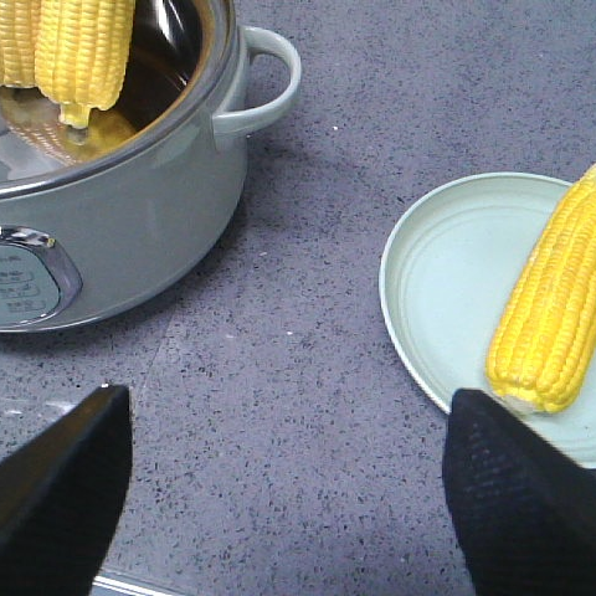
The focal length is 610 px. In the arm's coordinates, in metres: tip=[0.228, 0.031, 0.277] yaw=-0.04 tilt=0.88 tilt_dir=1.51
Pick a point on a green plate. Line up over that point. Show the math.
Green plate: pixel (443, 275)
Where the gripper would land: (269, 552)
Offset right in the picture ~ 0.106 m
Offset up in the picture ~ 0.164 m
Picture right, in the arm's axes = (cos(yaw), sin(yaw)) = (cos(-0.04), sin(-0.04)) = (0.999, -0.040)
Picture up, in the arm's axes = (-sin(yaw), cos(yaw)) = (0.040, 0.999)
Move = offset right * picture right + offset up * picture up = 0.106 * (0.999, -0.040) + 0.164 * (0.040, 0.999) = (0.112, 0.160) m
Goal = tip + move = (0.228, 0.031) + (0.112, 0.160) = (0.340, 0.191) m
Length of the move = sqrt(0.112**2 + 0.160**2) = 0.195 m
Lined up before moving (within 0.02 m)? 0.195 >= 0.02, so no
